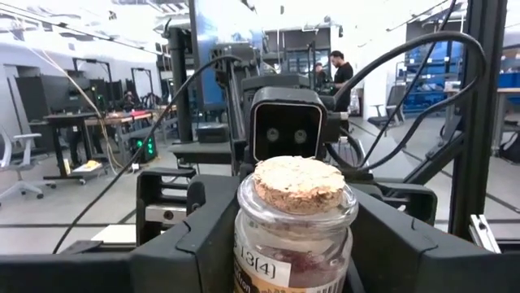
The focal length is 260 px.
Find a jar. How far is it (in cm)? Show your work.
Pixel: (293, 247)
Edges: (235, 233), (352, 243)
Size in the image = sqrt((352 - 235)^2 + (243 - 233)^2) = 117 px
True size ≈ 3.6 cm
Distance = focal length * true size / size in the image = 260 * 3.6 / 117 = 8.0 cm
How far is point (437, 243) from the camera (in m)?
0.060
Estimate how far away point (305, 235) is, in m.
0.074
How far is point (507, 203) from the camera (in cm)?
208.8
